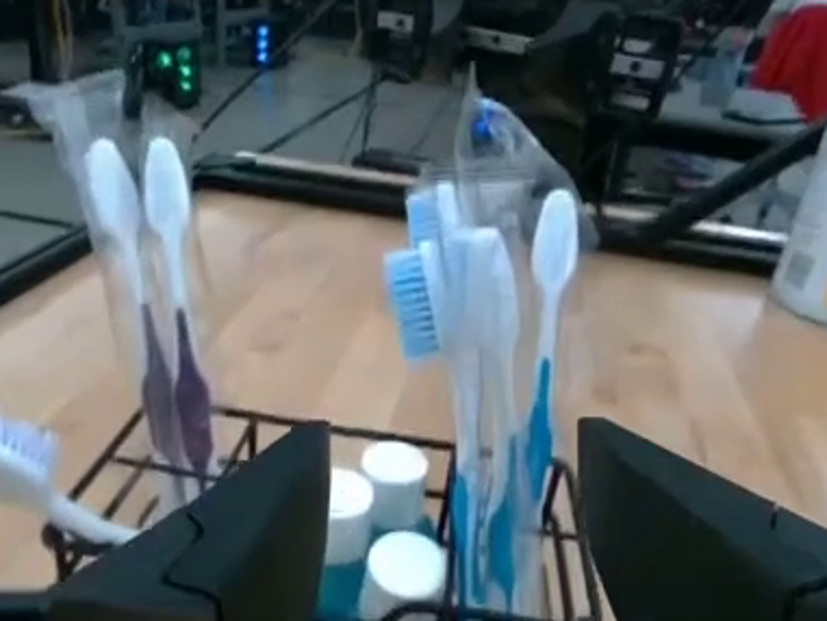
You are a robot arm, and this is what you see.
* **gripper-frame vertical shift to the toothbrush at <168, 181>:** Up: 2 cm.
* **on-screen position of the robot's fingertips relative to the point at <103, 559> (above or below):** Above.
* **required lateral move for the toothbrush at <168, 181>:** Left.
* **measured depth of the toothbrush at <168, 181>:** 22 cm.
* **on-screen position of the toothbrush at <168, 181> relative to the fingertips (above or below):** Above.
